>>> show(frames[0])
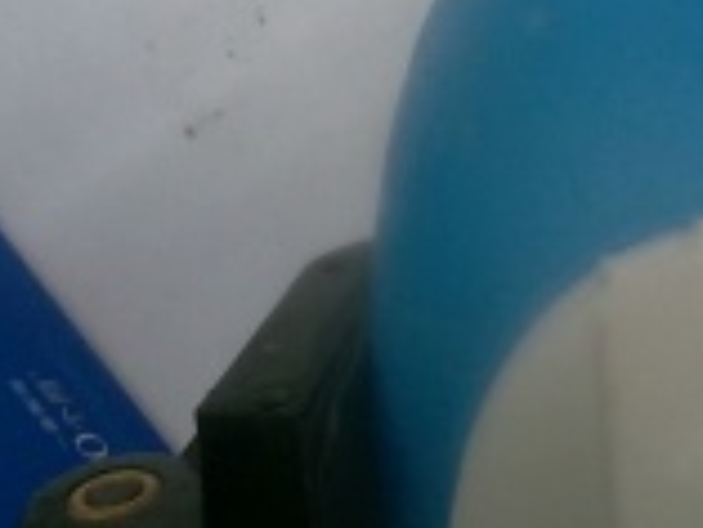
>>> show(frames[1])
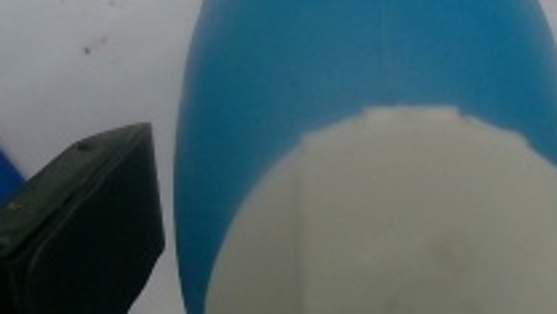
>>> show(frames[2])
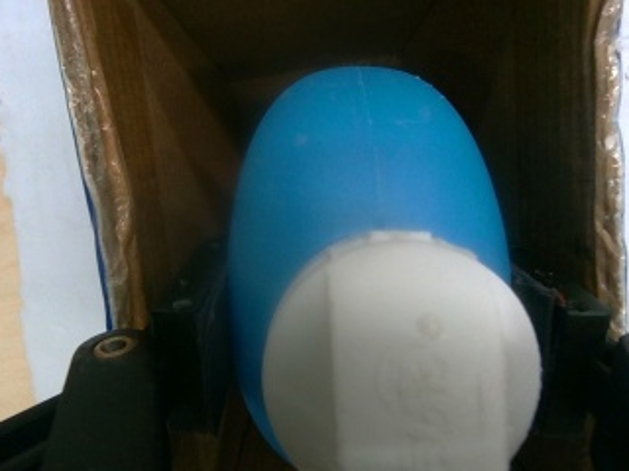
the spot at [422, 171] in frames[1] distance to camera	4.3 centimetres
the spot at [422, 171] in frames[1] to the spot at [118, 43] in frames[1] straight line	20.8 centimetres
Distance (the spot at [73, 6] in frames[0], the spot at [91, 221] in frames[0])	5.1 centimetres
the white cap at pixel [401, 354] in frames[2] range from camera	5.4 centimetres
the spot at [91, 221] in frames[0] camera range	25.3 centimetres
